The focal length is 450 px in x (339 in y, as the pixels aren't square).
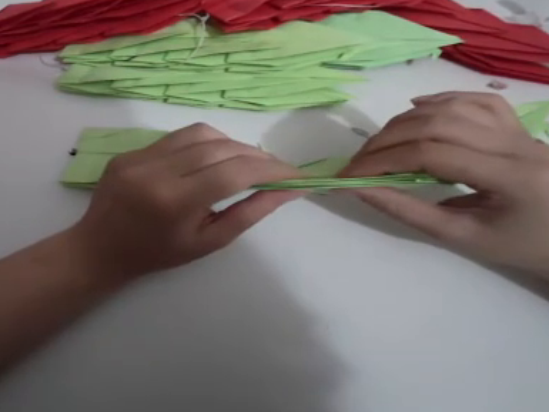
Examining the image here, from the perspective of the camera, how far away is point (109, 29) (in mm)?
293

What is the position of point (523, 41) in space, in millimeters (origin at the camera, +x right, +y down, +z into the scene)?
(195, -174, 368)

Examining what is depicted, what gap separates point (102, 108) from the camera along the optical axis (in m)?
0.312

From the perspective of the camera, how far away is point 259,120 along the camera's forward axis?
12.94 inches

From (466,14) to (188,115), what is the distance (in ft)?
0.841

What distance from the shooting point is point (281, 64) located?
12.02 inches

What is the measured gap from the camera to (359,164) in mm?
235

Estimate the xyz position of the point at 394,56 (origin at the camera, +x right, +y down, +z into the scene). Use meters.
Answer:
(0.092, -0.154, 0.347)

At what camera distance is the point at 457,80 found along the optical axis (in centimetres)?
38.2

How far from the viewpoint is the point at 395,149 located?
227 millimetres

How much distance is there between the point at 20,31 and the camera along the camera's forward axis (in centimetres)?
28.6

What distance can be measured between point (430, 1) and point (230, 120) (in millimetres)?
216

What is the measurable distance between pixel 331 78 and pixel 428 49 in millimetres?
90

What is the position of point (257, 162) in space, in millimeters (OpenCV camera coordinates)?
(-9, -29, 220)

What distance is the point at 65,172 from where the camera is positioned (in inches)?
10.96
